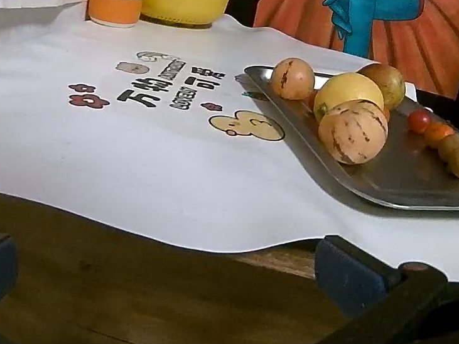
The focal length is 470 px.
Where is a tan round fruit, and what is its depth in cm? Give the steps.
Location: (292, 80)
Edge pixels: (270, 79), (314, 79)
Span in the image = 314 - 270 = 44 px
Real span ≈ 4.6 cm
Depth = focal length × real span / span in the image = 470 × 4.6 / 44 = 49.1 cm
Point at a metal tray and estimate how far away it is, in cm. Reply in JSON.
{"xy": [407, 176], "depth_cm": 32.4}
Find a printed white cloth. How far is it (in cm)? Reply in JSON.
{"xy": [142, 128], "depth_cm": 32.4}
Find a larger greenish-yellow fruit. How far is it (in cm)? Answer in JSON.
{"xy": [341, 88], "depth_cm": 35.7}
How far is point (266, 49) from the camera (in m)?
0.72
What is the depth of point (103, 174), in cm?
25.0
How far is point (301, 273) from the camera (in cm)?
20.3
